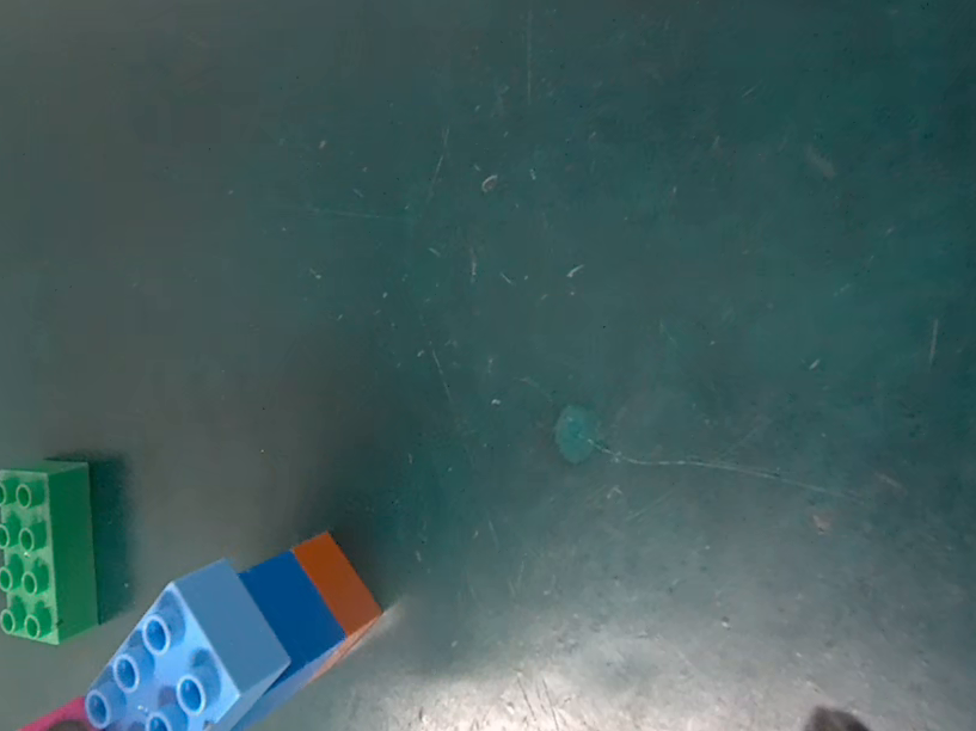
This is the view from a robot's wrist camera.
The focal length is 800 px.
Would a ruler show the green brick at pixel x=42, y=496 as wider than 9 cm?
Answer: Nope
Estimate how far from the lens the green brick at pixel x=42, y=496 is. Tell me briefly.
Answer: 32.3 cm or so.
